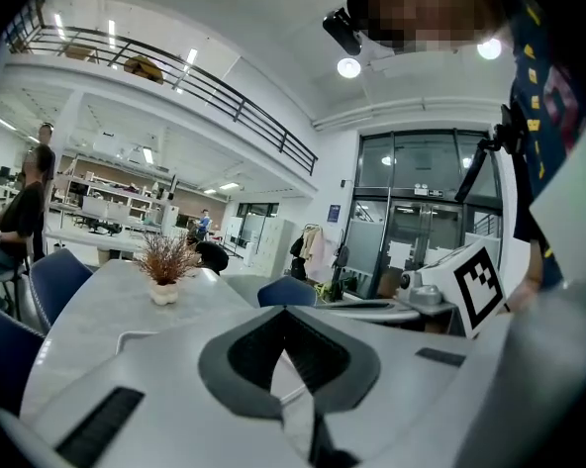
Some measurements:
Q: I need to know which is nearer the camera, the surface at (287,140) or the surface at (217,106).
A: surface at (217,106)
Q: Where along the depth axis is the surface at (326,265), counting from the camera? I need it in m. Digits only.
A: 3.42
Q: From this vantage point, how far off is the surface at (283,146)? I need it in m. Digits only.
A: 3.36
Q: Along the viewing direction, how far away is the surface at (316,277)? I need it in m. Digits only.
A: 3.52
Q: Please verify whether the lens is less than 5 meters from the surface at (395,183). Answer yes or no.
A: Yes.
